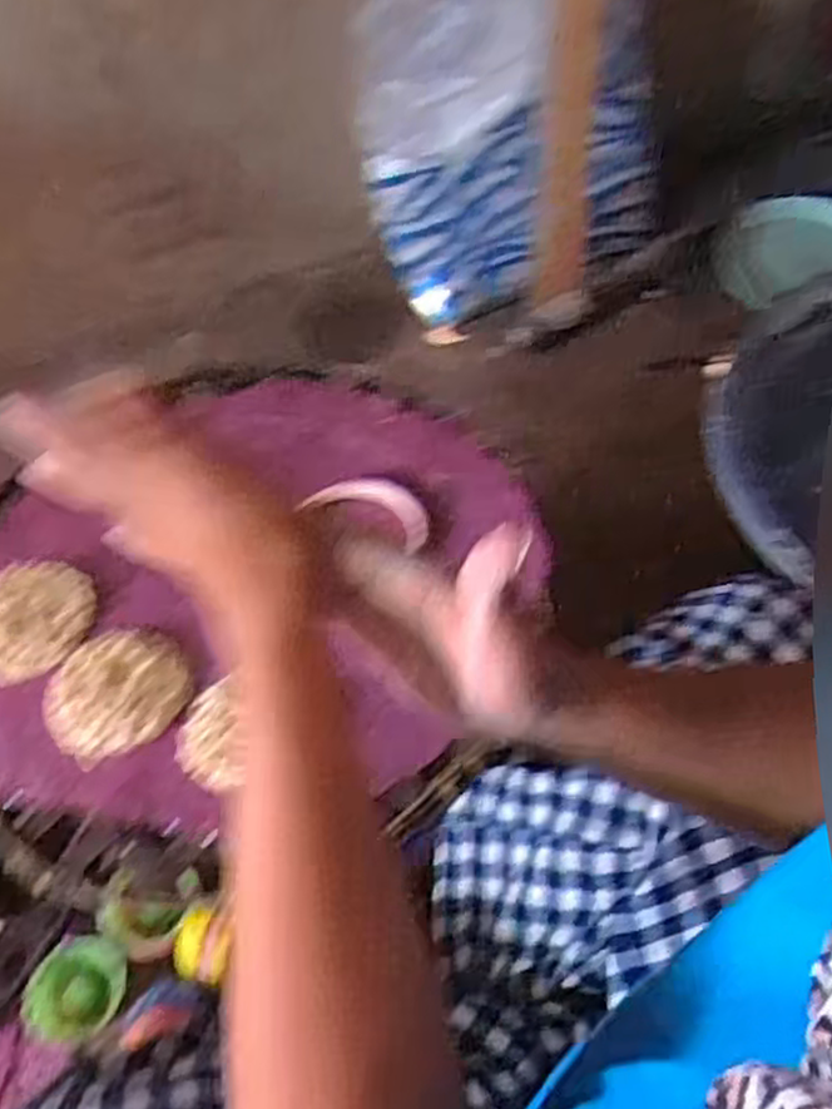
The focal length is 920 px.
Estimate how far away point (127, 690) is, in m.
0.53
